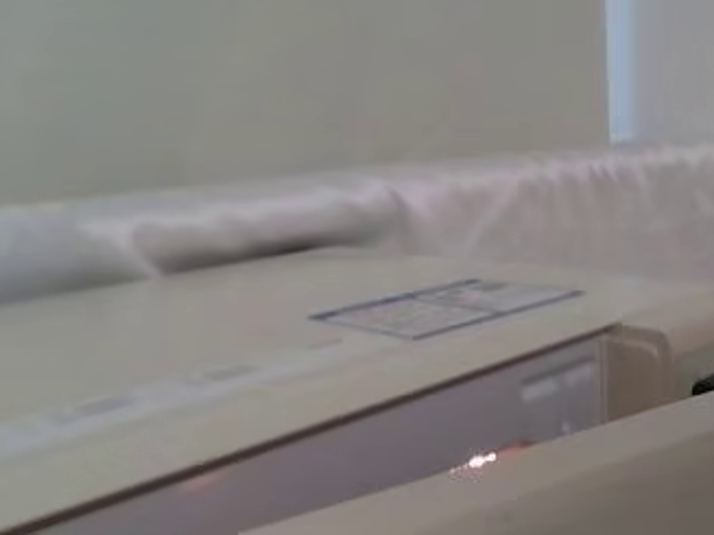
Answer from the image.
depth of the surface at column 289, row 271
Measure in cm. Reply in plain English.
From the lens, the surface at column 289, row 271 is about 46.7cm away.

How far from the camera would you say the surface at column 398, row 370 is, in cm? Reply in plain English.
The camera is separated from the surface at column 398, row 370 by 25.8cm.

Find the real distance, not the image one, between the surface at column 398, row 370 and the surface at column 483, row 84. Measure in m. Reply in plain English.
Going straight from the surface at column 398, row 370 to the surface at column 483, row 84 covers 0.594m.

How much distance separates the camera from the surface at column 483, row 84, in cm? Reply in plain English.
From where the picture was taken, the surface at column 483, row 84 is about 80.9cm away.

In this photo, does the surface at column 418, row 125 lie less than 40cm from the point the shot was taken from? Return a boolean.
false

